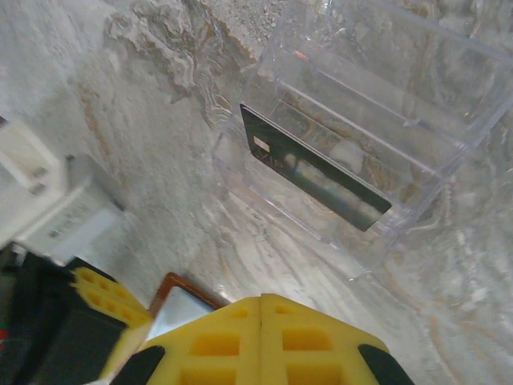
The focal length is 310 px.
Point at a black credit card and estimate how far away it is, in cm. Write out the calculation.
Position in the image: (262, 130)
Endpoints: (244, 127), (378, 218)
Span in pixels = sqrt((378 - 244)^2 + (218 - 127)^2) = 162 px
Actual span: about 8.6 cm
Distance from the camera = focal length * actual span / span in pixels = 310 * 8.6 / 162 = 16.5 cm
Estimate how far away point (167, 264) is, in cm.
23.1
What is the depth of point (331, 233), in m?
0.19
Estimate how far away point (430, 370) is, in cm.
17.4
